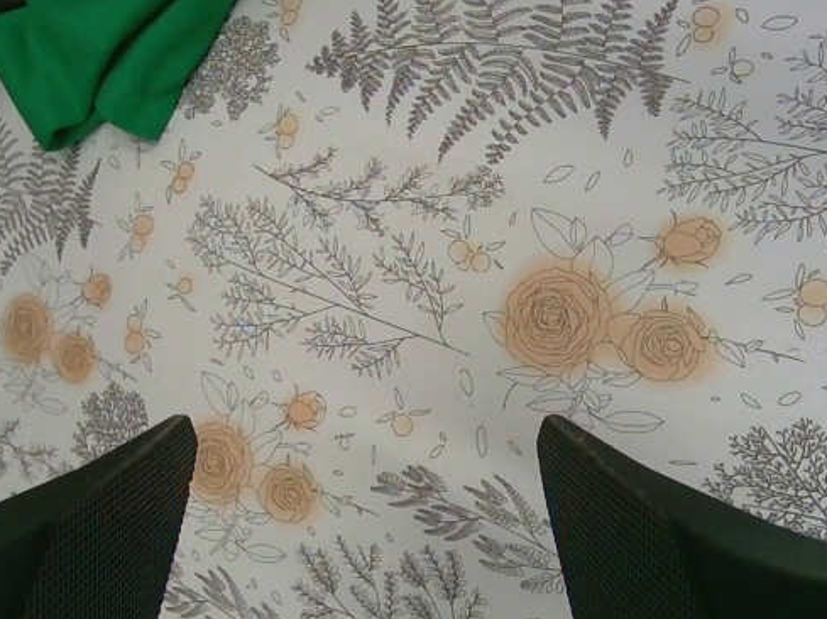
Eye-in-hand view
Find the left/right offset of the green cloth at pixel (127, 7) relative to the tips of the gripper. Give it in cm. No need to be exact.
left by 12 cm
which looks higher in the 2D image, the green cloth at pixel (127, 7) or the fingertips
the green cloth at pixel (127, 7)
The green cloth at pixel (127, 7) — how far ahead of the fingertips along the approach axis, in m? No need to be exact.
0.25 m
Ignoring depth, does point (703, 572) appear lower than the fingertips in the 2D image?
yes
